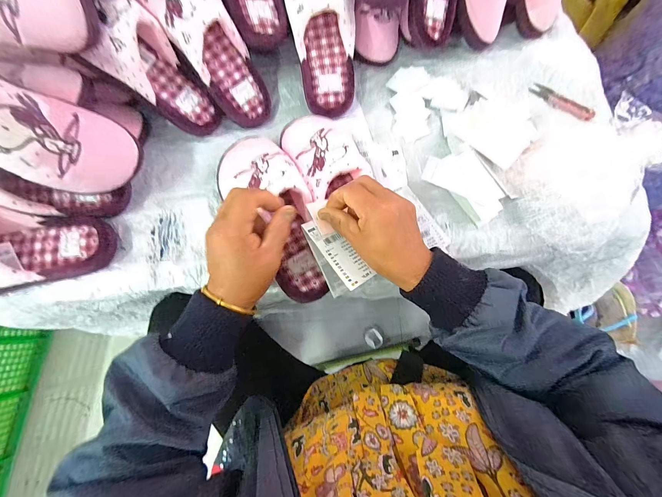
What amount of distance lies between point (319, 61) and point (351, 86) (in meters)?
0.058

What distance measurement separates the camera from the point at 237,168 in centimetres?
39.1

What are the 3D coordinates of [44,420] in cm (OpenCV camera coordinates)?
(-80.1, 48.1, 81.1)

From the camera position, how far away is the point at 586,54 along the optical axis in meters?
0.498

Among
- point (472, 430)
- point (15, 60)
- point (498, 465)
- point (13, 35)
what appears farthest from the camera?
point (15, 60)

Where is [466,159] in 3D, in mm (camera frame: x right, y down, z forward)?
(196, -128, 418)

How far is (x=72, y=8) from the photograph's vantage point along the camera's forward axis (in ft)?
0.997

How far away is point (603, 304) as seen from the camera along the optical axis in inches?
29.44

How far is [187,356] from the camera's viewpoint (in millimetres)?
278

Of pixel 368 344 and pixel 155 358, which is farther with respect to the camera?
pixel 368 344

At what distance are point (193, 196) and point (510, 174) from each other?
1.500 ft

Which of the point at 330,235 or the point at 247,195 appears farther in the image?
the point at 330,235

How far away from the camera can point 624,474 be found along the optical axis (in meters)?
0.168

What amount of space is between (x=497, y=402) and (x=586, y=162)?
1.200 ft

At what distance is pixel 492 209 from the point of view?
0.411m

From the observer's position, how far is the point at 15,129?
0.281 metres

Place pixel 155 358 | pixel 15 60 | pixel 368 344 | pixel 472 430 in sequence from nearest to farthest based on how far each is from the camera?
1. pixel 472 430
2. pixel 155 358
3. pixel 15 60
4. pixel 368 344

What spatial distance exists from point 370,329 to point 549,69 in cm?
71.3

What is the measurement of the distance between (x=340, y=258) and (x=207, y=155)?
27.3 centimetres

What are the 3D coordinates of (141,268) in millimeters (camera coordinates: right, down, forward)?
(-250, 26, 383)

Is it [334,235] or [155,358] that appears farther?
[334,235]

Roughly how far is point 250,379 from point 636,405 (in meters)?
0.410

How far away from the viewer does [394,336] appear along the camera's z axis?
2.859 ft
